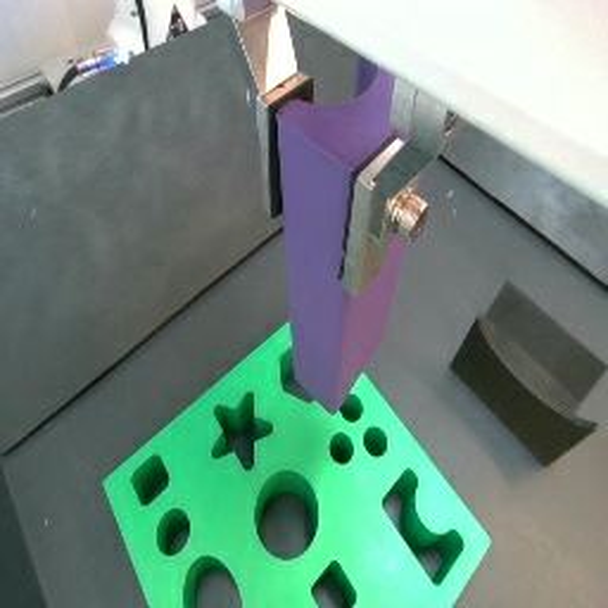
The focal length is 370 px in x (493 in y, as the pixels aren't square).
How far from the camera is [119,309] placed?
408 mm

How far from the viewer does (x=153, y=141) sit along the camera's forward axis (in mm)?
420

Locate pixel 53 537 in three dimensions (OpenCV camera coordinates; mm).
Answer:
(-221, 158, 335)

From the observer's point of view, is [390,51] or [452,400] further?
[452,400]

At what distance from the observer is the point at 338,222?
0.14 m

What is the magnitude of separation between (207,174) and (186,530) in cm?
29.6

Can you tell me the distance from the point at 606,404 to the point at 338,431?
317 millimetres

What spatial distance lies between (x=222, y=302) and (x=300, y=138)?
344mm

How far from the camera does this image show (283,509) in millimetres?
350

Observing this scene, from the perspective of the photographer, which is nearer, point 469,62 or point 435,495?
point 469,62

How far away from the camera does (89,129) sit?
38.9 centimetres

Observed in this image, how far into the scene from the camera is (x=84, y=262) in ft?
1.28

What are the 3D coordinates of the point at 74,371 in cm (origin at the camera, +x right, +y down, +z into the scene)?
(-23.3, 5.1, 38.8)

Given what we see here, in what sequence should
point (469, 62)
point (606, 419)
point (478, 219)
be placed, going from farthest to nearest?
point (478, 219)
point (606, 419)
point (469, 62)

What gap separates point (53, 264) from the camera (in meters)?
0.38

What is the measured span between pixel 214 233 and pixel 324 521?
281mm

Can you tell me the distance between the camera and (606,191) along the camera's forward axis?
6.1 cm

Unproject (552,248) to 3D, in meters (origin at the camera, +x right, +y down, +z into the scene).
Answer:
(0.359, -0.062, 0.517)

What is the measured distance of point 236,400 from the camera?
34.7 centimetres

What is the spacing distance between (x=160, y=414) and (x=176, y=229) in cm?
15.9

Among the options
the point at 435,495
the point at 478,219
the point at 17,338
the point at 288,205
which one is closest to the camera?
the point at 288,205

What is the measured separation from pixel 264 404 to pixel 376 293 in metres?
0.18

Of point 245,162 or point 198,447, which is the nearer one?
point 198,447
